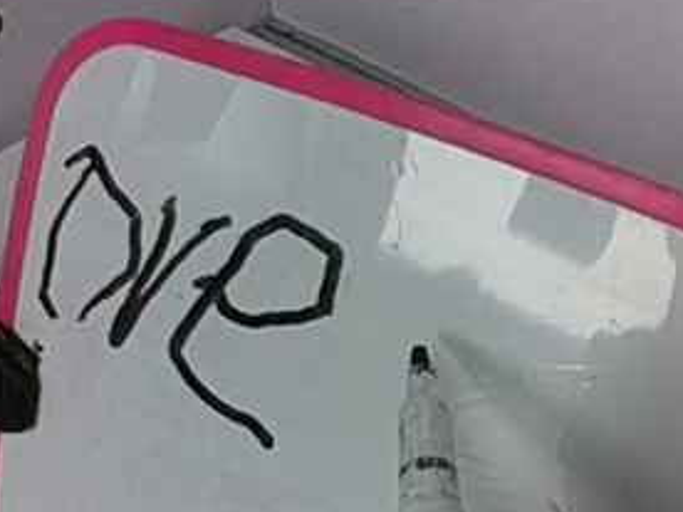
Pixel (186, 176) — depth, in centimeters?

17.5 cm, roughly.

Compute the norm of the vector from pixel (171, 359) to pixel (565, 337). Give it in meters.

~0.084 m

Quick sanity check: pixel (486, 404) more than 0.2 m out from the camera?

nope

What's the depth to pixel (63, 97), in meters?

Pixel (63, 97) sits about 0.189 m away.

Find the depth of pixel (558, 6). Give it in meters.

Looks like 0.524 m.

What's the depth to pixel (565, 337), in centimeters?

The camera is 14.3 cm from pixel (565, 337).

